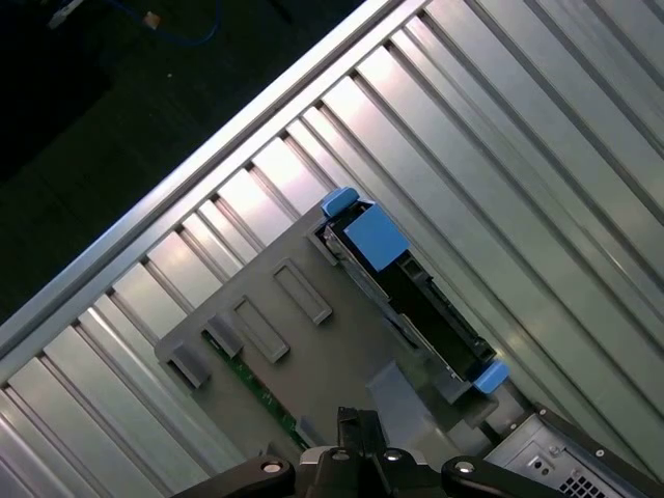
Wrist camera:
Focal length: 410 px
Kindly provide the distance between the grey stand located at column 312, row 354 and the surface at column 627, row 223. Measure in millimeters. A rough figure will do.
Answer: 293
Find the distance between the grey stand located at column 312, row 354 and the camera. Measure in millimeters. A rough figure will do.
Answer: 337
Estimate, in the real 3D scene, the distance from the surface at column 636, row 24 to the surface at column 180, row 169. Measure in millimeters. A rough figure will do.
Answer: 411
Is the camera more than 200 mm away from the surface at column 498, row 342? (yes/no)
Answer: yes
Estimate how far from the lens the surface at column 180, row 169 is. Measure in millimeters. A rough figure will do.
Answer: 345
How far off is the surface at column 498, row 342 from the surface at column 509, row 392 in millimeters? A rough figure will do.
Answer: 45
